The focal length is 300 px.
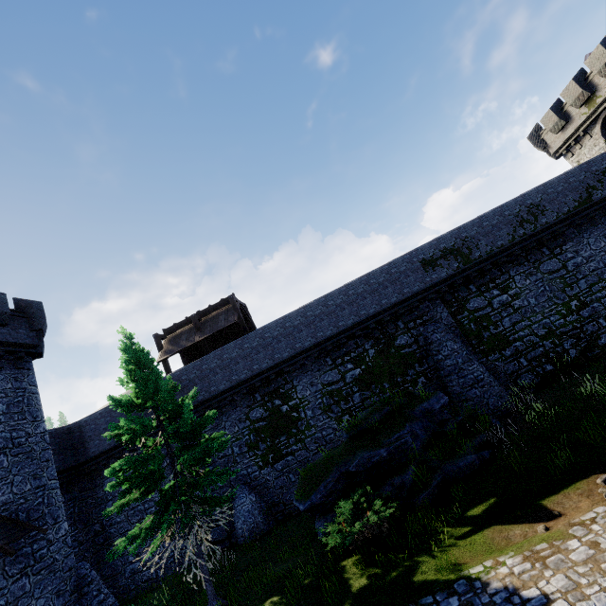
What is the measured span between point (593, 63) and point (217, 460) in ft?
119

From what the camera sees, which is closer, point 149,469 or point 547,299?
point 149,469

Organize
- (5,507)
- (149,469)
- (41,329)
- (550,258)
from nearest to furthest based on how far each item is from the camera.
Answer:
1. (149,469)
2. (5,507)
3. (41,329)
4. (550,258)

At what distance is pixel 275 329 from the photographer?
1939 centimetres

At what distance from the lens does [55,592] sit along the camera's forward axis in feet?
42.4

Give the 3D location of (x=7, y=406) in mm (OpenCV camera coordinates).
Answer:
(-14267, 4999, 14609)

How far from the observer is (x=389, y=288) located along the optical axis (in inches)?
747

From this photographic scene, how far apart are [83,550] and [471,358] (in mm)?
24808

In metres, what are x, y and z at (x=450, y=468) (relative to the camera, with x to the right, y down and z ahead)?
(5.42, 6.08, 11.16)

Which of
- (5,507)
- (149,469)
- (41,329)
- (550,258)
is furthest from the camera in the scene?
(550,258)

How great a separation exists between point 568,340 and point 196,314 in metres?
23.9

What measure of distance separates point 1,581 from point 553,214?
3210cm

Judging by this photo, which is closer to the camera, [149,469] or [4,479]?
[149,469]

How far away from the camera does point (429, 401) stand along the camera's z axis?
547 inches

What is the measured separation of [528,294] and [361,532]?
1667cm

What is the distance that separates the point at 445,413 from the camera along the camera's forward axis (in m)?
14.5

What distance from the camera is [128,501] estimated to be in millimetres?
10242

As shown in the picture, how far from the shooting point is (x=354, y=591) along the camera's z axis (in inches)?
314

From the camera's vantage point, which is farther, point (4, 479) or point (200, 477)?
point (4, 479)

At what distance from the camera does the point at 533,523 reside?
7.65 metres

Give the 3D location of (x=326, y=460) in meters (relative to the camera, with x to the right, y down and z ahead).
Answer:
(1.05, 7.16, 13.76)

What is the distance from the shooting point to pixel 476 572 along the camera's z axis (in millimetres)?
6789

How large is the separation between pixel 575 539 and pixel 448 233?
53.7 ft
